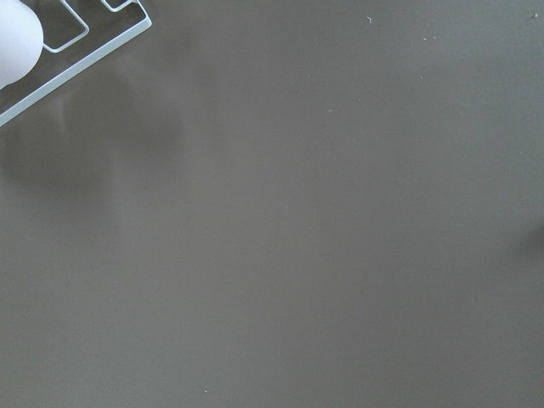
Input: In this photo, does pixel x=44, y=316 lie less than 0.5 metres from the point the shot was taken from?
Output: yep
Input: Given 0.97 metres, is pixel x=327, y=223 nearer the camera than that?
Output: yep
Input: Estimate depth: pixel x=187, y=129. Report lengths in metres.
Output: ~0.400 metres
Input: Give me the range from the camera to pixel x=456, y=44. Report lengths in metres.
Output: ~0.407 metres
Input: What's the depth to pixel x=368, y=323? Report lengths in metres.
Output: ~0.388 metres
